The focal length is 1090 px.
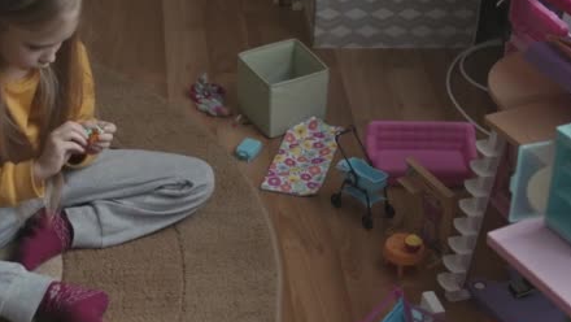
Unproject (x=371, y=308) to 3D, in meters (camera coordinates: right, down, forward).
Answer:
(0.14, 0.24, 1.77)

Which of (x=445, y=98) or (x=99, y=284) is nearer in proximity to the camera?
(x=99, y=284)

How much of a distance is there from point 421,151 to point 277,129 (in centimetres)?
29

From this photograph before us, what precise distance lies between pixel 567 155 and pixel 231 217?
663mm

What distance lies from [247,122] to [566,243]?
0.91 metres

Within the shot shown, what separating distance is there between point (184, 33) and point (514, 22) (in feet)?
3.12

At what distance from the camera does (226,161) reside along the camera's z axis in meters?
2.01

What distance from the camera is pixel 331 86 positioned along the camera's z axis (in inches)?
90.8

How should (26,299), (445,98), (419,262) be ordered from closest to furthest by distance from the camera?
(26,299), (419,262), (445,98)

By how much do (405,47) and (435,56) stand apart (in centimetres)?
7

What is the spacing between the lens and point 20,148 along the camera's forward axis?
1.66 m

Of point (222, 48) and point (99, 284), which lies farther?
point (222, 48)

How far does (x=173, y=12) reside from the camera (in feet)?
8.44

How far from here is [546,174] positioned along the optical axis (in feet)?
4.83

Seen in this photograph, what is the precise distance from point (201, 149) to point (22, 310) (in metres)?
0.57

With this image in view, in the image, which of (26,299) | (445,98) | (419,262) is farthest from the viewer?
(445,98)

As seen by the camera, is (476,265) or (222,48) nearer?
(476,265)

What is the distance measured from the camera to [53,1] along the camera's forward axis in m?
1.46

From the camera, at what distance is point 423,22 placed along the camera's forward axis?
240 centimetres

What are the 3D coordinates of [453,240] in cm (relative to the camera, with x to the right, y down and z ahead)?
(27, 13, 175)

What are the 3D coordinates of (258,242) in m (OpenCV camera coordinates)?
(-0.04, 0.14, 1.82)

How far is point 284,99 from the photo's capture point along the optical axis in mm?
2097

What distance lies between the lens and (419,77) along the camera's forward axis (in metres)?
2.34
